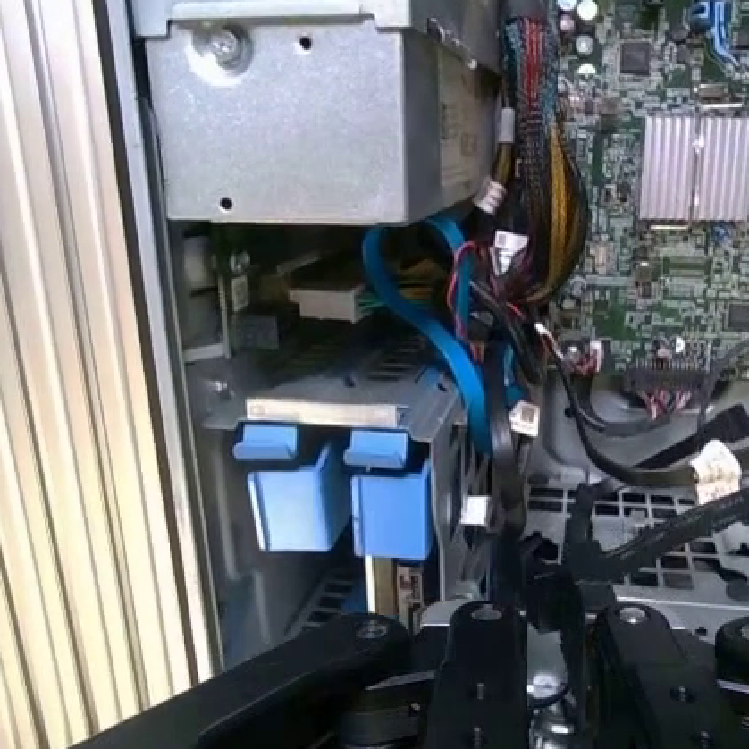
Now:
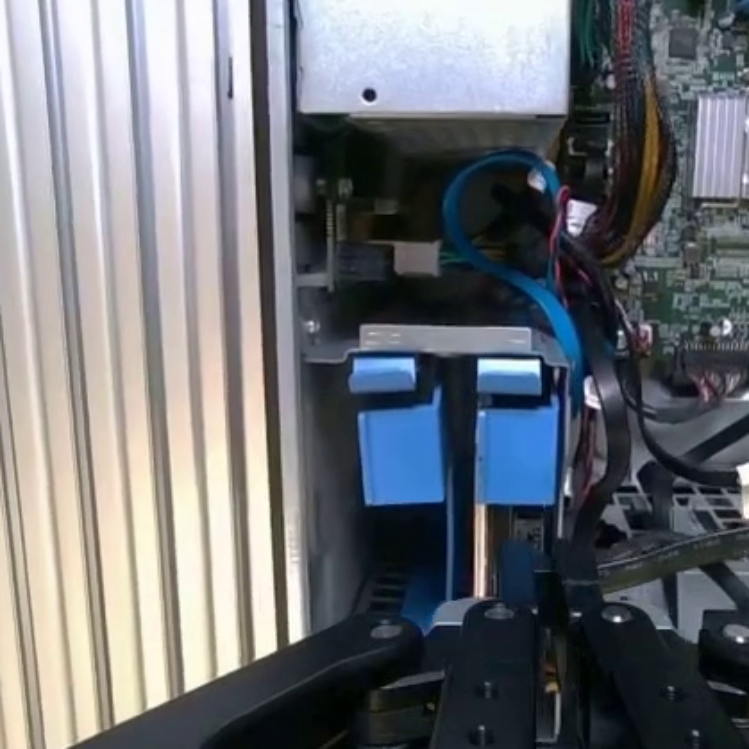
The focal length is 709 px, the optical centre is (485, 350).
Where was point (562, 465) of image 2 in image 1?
[435, 520]
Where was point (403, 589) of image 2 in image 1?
[351, 586]
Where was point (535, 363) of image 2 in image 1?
[402, 437]
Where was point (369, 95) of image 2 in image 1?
[225, 204]
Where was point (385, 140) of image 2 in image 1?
hidden
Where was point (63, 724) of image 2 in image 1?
[98, 660]
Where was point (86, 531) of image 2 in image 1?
[104, 503]
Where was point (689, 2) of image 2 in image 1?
[642, 14]
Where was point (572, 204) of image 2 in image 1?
[505, 236]
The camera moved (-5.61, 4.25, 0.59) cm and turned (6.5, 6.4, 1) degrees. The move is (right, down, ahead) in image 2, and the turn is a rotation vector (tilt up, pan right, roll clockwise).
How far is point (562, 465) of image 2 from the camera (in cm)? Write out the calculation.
Same point in image 1: (435, 520)
Lens distortion: small
With the camera's turn undone = (435, 520) rotated by (-6.5, -6.4, -1) degrees = (355, 613)
Shift in x = 355 - 562 = -207 px
Pixels from centre = 355 - 485 = -130 px
Depth = (focal length * move right - pixels from centre * move ahead) / shift = (709 * (-5.61) - (-130) * 0.59) / (-207) = (-3977.49 - (-76.7)) / (-207) = -3900.79 / (-207) = 18.8 cm
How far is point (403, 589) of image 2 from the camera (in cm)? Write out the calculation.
Same point in image 1: (351, 586)
Lens distortion: small
With the camera's turn undone = (351, 586) rotated by (-6.5, -6.4, -1) degrees = (264, 691)
Shift in x = 264 - 403 = -139 px
Pixels from centre = 264 - 485 = -221 px
Depth = (focal length * move right - pixels from centre * move ahead) / shift = (709 * (-5.61) - (-221) * 0.59) / (-139) = (-3977.49 - (-130.39)) / (-139) = -3847.1 / (-139) = 27.7 cm
